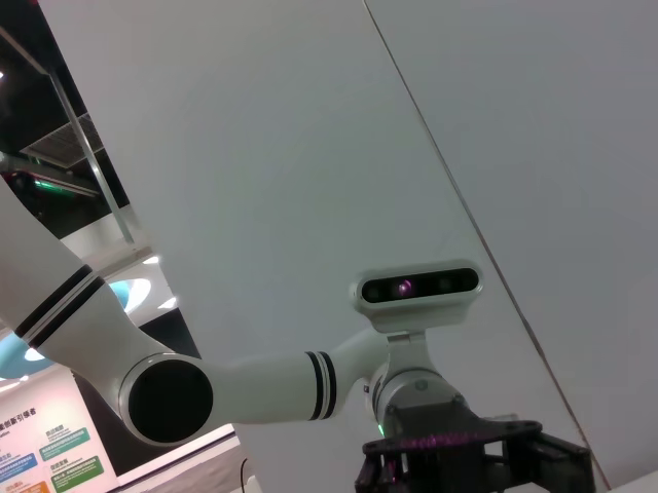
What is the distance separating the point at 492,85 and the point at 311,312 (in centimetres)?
37.7

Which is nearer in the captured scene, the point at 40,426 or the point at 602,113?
the point at 602,113

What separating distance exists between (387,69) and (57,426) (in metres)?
3.158

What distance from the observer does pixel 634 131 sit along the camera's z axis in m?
0.766

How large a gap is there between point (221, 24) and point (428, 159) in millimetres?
345

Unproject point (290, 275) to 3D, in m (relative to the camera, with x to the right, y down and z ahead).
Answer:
(-0.061, 0.037, 0.835)

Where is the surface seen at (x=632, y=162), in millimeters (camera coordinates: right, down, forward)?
(361, -104, 765)

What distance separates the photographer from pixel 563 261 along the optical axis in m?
0.774

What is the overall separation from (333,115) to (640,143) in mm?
383

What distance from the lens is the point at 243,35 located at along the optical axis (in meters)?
0.861

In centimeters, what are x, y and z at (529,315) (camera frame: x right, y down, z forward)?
(24.1, 8.4, 77.8)

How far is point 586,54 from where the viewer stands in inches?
30.73

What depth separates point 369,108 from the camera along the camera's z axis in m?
0.826

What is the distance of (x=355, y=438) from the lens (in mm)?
787

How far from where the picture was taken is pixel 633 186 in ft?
2.505

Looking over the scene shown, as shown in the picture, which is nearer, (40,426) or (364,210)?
(364,210)

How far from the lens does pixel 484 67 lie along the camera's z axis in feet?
2.632

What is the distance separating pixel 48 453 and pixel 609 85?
3408 millimetres

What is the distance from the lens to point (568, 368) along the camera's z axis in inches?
30.20

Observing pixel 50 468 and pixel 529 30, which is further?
pixel 50 468

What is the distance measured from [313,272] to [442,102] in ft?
0.919
